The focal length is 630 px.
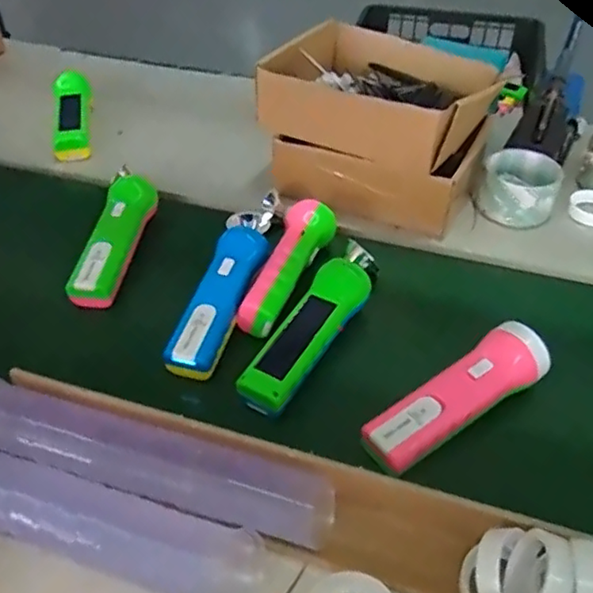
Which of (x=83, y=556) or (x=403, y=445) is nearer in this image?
(x=83, y=556)

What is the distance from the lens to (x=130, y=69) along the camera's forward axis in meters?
1.040

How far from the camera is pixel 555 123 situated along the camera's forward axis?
2.504ft

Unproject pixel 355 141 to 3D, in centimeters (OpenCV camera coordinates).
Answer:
(6.0, -15.8, 63.9)

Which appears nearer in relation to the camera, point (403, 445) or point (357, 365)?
point (403, 445)

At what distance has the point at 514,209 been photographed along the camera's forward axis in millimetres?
675

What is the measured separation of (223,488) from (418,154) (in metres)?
0.372

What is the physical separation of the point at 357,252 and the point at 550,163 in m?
0.263

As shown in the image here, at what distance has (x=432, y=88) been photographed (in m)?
0.720

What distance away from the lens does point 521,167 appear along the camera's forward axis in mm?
719

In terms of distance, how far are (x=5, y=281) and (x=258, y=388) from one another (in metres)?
0.490

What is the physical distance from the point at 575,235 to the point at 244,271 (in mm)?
369

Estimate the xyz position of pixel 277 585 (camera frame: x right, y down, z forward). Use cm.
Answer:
(-1.3, 18.6, 40.2)

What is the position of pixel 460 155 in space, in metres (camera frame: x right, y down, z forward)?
(0.175, -0.150, 0.668)

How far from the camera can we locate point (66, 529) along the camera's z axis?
403 millimetres

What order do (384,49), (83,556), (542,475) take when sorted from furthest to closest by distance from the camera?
(384,49), (542,475), (83,556)

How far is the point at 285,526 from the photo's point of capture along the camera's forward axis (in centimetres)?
40.7

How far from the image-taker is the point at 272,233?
654 mm

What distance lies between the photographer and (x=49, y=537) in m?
0.406

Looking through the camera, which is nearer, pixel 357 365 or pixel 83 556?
pixel 83 556

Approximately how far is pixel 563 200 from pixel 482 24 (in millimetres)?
944

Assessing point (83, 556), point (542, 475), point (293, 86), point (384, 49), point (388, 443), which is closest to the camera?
point (83, 556)

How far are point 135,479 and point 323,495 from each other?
0.423 feet
